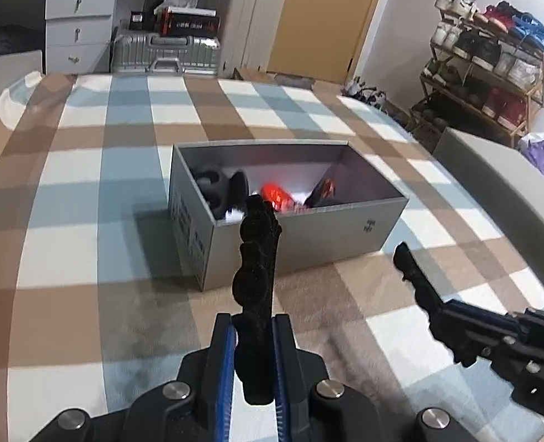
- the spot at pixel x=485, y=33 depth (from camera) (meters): 1.223
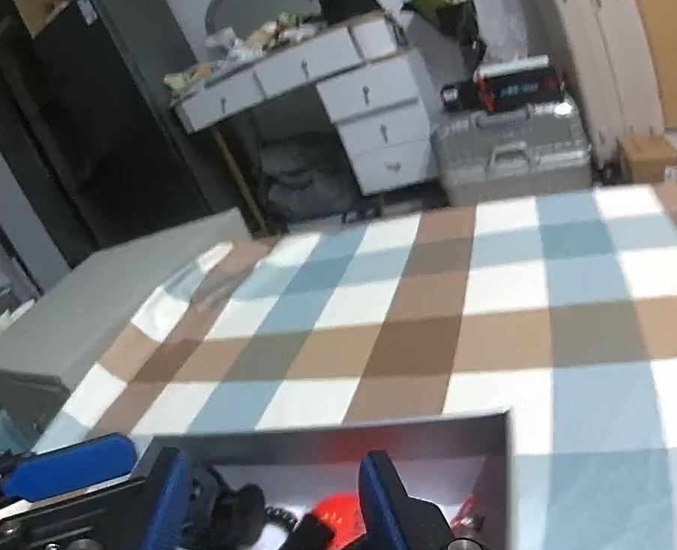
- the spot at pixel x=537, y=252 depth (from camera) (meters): 0.364
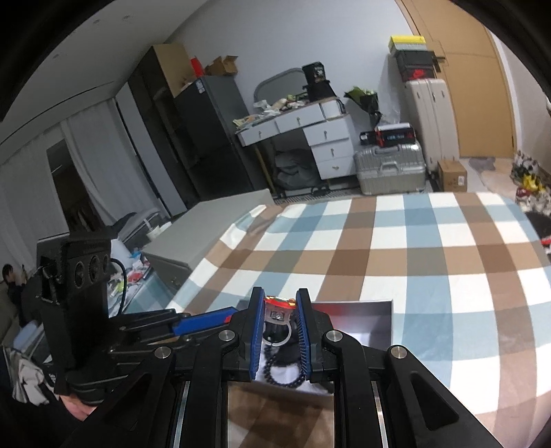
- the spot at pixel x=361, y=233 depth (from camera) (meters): 0.379
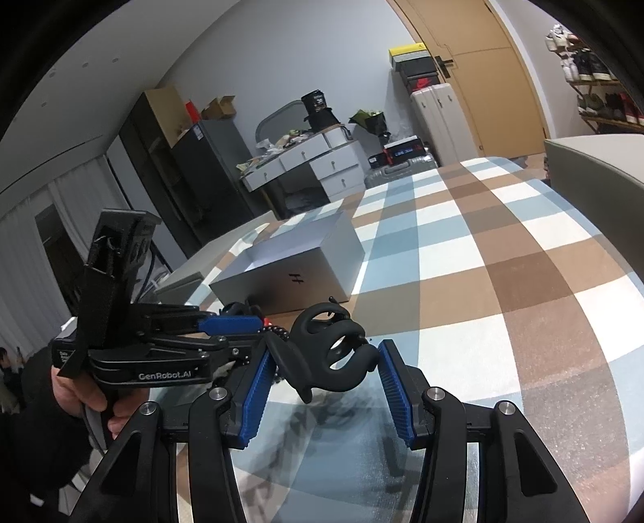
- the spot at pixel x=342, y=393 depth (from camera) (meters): 0.152
